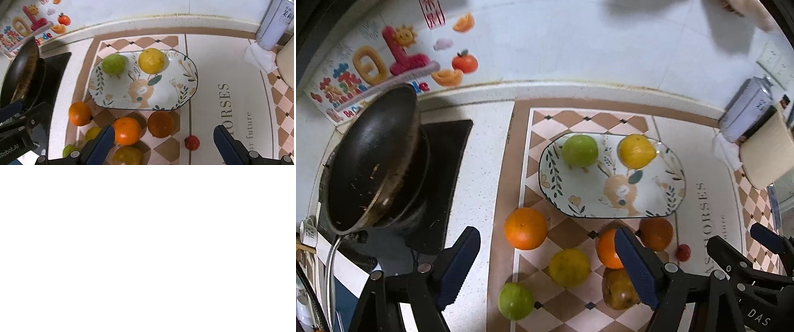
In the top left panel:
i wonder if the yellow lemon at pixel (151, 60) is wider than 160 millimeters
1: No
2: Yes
1
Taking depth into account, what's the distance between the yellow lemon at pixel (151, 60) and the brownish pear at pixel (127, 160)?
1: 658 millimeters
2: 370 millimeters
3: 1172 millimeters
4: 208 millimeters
4
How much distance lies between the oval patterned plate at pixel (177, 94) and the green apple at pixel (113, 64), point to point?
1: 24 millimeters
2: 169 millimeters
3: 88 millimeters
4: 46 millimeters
2
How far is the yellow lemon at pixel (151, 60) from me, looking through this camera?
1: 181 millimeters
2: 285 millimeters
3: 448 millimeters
2
